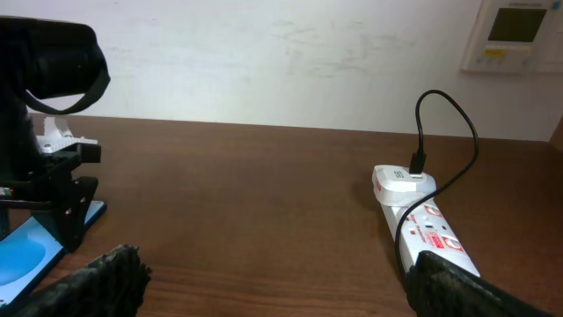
Prompt: left or right of the gripper, the white adapter at (401,187)?
[a] left [b] right
Response: [b]

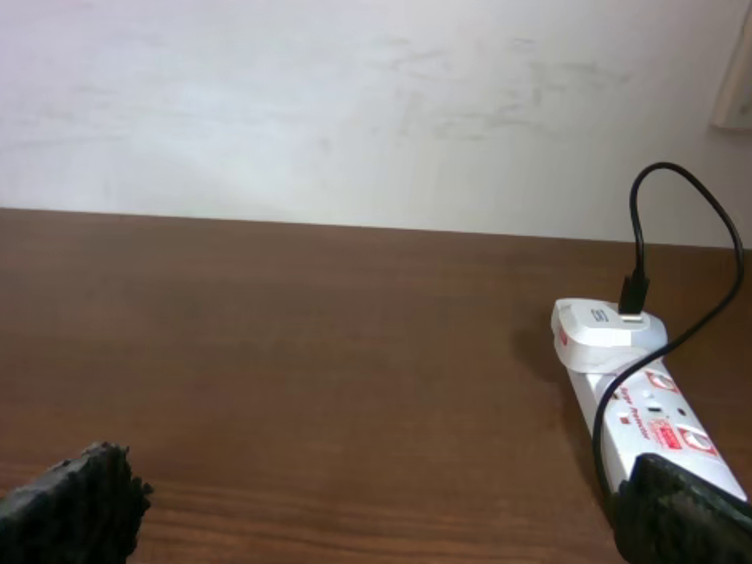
Prompt: left or right of the gripper, the white adapter?
[a] right [b] left
Response: [a]

